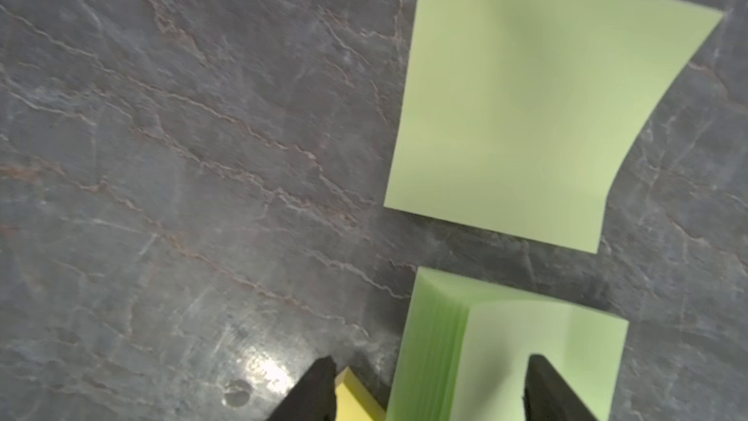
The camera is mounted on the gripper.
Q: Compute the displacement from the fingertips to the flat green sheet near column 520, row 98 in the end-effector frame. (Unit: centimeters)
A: 3.2 cm to the right, 6.5 cm up and 4.6 cm forward, relative to the hand.
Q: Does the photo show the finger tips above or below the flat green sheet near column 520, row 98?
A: In the photo, the finger tips are below the flat green sheet near column 520, row 98.
